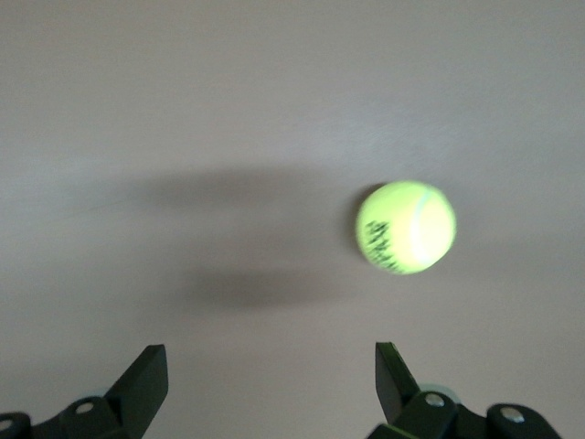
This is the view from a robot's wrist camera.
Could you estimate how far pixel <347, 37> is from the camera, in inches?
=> 11 inches.
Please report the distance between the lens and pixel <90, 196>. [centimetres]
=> 31 centimetres.
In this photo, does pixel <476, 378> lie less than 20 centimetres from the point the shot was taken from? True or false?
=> False.
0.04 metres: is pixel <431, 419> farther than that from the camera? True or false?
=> True.
